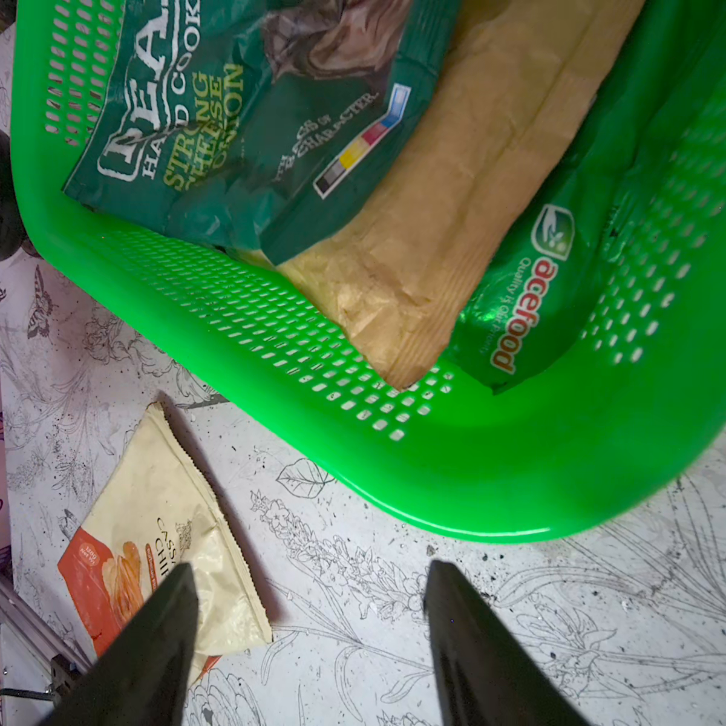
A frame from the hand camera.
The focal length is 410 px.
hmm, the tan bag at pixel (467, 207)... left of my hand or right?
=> Right.
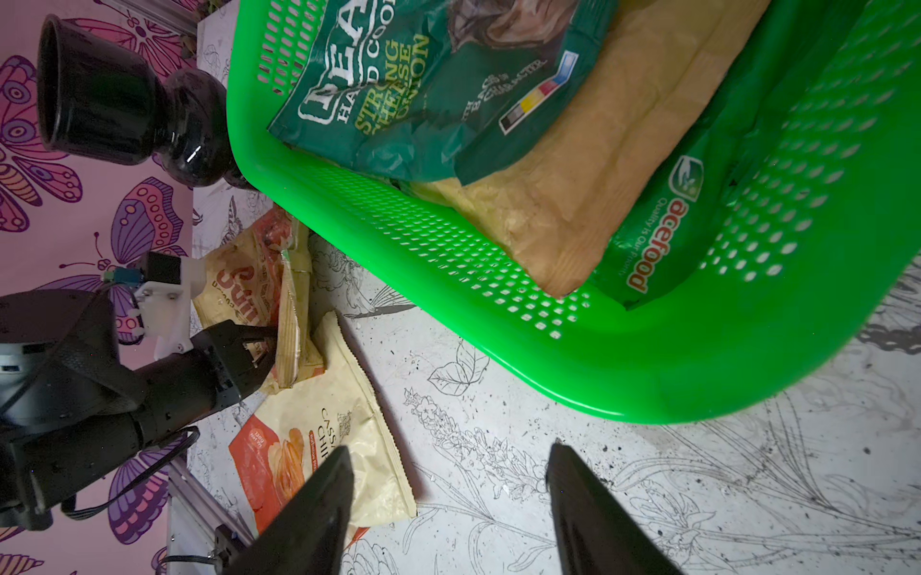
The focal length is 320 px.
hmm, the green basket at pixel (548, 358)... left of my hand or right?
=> Right.
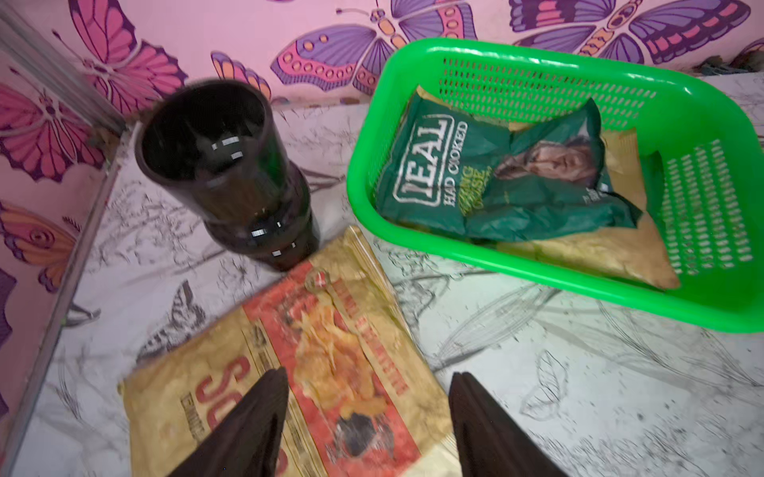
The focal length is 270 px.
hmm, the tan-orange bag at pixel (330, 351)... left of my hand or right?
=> Left.
